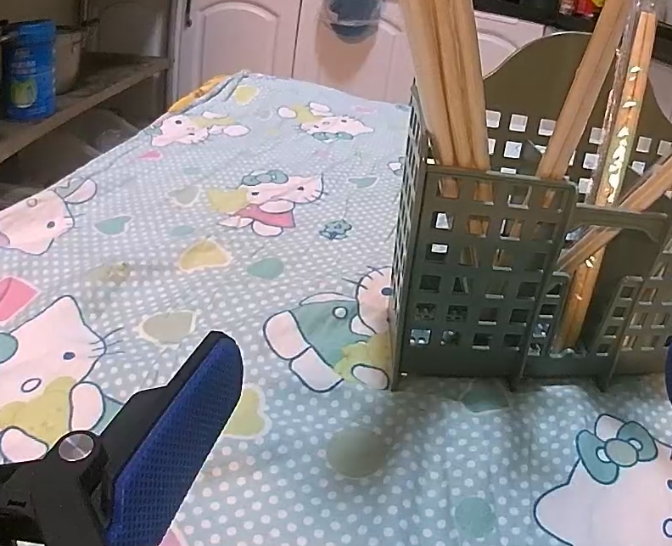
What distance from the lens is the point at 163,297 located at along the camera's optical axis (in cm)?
27.3

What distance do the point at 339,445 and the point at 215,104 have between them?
0.48 metres

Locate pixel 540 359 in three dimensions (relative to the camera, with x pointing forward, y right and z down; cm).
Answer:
(23.5, 9.6, 4.3)

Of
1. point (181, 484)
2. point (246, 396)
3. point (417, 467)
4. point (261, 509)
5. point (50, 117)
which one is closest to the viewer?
point (181, 484)

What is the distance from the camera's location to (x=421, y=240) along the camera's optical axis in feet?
0.67

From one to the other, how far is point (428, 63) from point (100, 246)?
24.0 cm

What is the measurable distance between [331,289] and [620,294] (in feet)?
0.51

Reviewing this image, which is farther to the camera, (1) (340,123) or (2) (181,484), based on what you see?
(1) (340,123)

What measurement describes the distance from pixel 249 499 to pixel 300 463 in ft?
0.09

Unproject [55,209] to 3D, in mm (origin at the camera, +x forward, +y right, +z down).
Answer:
(334, -202, -36)

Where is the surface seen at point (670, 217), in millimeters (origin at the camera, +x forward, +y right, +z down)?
(189, 141, -20)

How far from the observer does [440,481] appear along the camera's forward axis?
0.19 meters

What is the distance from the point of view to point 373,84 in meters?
1.63

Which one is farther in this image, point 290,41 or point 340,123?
point 290,41

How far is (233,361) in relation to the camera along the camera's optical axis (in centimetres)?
11.8

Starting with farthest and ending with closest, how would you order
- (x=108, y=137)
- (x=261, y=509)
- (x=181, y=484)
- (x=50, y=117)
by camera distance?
(x=108, y=137) > (x=50, y=117) > (x=261, y=509) > (x=181, y=484)

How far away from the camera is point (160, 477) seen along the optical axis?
0.279 ft

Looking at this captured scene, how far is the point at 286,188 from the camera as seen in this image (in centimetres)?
41.4

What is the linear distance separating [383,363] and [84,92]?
3.855ft

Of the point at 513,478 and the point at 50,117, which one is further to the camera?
the point at 50,117

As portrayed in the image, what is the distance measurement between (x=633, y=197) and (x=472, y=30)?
4.23 inches

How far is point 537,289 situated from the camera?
0.21 m

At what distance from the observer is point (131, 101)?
1.59 m
